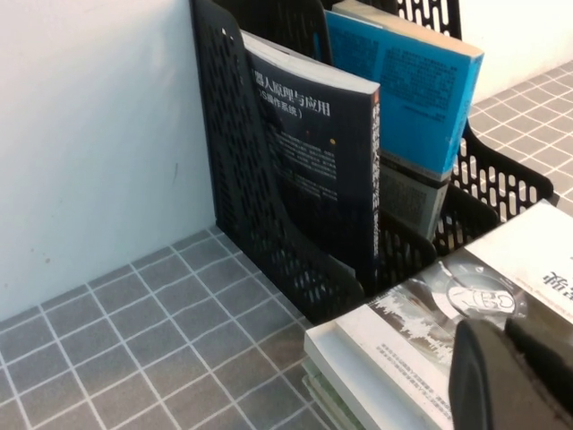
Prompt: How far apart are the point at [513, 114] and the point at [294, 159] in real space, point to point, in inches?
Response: 21

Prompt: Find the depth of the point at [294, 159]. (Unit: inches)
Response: 19

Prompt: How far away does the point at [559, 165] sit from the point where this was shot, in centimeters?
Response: 75

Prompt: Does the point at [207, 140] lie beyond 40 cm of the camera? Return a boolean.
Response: true

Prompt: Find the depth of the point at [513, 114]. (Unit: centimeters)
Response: 86

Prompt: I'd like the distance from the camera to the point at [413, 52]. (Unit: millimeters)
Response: 464

